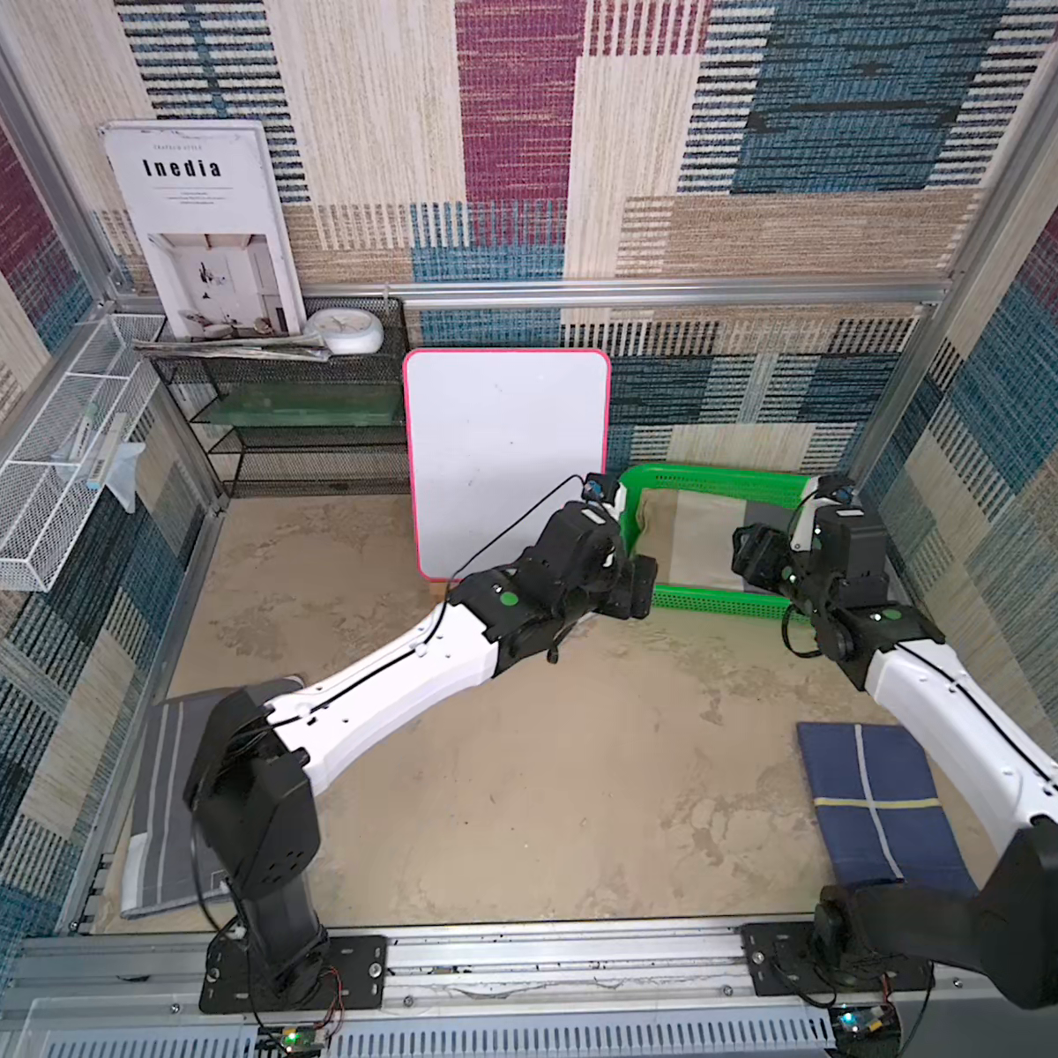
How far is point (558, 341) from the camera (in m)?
1.047
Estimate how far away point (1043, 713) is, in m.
0.838
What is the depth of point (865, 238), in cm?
92.2
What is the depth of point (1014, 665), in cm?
88.4
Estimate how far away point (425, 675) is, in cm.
51.2
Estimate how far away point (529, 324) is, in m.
1.022
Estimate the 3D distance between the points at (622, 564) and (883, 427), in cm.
72.7
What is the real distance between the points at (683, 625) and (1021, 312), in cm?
59.8
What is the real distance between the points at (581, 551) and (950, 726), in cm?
31.0
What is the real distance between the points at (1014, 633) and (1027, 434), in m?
0.260
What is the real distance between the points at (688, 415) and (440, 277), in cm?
48.9
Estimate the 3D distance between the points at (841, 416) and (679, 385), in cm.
30.4
